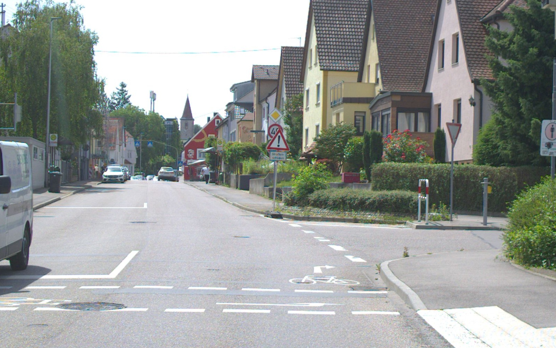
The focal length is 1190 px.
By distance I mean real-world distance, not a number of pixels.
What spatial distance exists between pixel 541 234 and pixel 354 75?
6164 centimetres

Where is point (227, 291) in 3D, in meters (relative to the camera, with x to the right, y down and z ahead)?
(-0.67, 1.55, 15.83)

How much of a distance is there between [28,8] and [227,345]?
63072mm

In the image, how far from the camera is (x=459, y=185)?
40291 millimetres

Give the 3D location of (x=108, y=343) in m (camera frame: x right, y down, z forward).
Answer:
(-1.57, 1.55, 11.05)

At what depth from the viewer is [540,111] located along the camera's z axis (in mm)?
35783

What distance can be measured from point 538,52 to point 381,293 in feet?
72.0

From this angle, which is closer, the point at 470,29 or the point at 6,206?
the point at 6,206

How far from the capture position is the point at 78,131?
232ft

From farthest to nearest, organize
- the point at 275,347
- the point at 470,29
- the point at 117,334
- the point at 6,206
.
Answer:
the point at 470,29
the point at 6,206
the point at 117,334
the point at 275,347

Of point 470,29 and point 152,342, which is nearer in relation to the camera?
point 152,342

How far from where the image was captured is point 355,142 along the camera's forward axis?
217 feet

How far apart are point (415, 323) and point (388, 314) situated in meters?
0.89

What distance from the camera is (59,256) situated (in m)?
22.0

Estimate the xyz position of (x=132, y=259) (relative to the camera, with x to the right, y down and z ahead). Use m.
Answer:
(-2.58, 1.50, 21.14)

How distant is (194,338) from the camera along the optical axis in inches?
455

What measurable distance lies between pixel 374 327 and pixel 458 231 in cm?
2050

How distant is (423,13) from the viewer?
224 feet

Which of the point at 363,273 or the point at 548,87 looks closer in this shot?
the point at 363,273

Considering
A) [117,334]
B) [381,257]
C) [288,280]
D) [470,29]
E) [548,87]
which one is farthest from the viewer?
[470,29]

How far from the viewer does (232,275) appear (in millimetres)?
18278

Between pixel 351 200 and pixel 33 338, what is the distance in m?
27.5

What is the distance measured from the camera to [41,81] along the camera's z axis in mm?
69891
